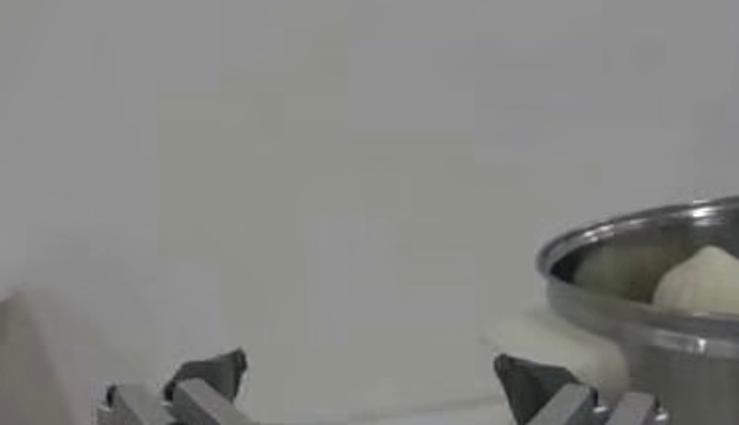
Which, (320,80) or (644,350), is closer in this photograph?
(644,350)

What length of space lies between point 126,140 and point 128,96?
0.141 feet

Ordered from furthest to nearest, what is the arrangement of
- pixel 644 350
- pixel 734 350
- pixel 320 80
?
pixel 320 80, pixel 644 350, pixel 734 350

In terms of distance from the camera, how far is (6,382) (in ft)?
2.192

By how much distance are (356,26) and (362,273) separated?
24.2 cm

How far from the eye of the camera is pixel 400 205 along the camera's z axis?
2.139 ft

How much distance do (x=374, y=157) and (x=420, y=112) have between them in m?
0.063

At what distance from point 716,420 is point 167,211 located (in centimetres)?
52.4

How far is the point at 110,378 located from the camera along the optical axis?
2.197 feet

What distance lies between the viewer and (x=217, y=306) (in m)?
0.661

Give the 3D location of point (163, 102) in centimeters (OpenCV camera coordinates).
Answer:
(-20.2, -10.8, 63.5)

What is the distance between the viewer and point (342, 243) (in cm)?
65.5

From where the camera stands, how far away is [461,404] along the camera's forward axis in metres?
0.679

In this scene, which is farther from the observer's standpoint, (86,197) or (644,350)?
(86,197)

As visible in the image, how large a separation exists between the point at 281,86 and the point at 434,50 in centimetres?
15.2

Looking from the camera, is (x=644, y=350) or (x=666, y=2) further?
(x=666, y=2)

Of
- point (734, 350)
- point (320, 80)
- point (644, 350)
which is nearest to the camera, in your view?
point (734, 350)

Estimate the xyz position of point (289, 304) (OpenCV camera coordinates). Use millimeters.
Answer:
(-82, 93, 662)

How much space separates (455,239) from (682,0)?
318 mm

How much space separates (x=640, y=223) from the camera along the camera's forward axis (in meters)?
0.427

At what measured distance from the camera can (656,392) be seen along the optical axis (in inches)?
10.65

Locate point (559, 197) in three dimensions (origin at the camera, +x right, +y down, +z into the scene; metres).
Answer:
(0.188, -0.015, 0.656)

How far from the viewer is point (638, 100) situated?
0.647 meters
